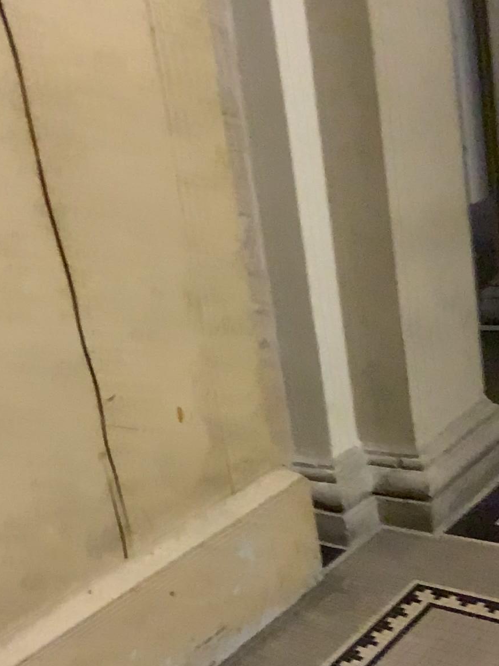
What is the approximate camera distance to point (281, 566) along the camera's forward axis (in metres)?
2.67

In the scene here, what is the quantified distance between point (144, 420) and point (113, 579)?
1.32 ft

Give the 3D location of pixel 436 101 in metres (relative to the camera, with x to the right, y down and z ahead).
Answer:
(0.63, -0.78, 3.20)

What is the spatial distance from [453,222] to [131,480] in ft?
5.48

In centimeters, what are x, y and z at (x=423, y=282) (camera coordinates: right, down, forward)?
(59, -17, 315)

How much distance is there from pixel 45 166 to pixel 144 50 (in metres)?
0.45

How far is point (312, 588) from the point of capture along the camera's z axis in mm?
2781

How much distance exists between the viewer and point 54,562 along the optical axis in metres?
2.09

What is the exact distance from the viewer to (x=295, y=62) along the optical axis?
2896 millimetres

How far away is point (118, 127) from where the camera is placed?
2.23m

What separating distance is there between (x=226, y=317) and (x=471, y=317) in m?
1.34

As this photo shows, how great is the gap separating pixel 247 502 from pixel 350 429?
27.9 inches

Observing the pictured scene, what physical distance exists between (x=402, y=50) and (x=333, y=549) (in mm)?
1618

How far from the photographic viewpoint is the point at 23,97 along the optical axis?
6.57 ft

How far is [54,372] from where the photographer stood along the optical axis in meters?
2.08

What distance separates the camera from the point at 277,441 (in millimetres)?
2776

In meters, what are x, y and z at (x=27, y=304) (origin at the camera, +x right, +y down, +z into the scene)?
(-0.49, -0.06, 2.02)

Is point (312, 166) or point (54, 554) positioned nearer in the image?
point (54, 554)

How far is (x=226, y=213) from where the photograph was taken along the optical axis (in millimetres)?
2517
